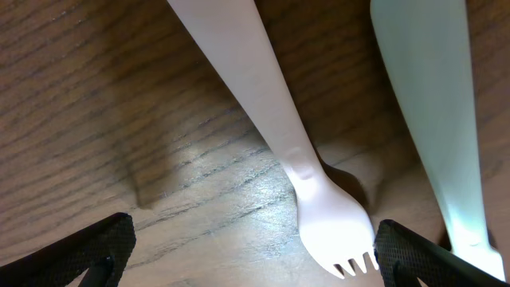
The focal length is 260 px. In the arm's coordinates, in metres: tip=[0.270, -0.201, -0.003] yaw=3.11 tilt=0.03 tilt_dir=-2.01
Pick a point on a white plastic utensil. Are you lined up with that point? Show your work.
White plastic utensil: at (221, 22)
Going straight down, the gripper lands at: (252, 216)
Error right in the image ~ -0.009 m
Error up in the image ~ 0.072 m
Image right, in the arm's axes = (cos(yaw), sin(yaw)) = (cos(3.11), sin(3.11)) = (-1.000, 0.032)
Image up, in the arm's axes = (-sin(yaw), cos(yaw)) = (-0.032, -1.000)
Move = error right * image right + error up * image up = -0.009 * (-1.000, 0.032) + 0.072 * (-0.032, -1.000) = (0.007, -0.072) m
Target = tip + move = (0.270, -0.201) + (0.007, -0.072) = (0.277, -0.273) m
Distance to move = sqrt(0.007**2 + (-0.072)**2) = 0.072 m
Lined up (within 0.02 m)? 0.072 >= 0.02, so no
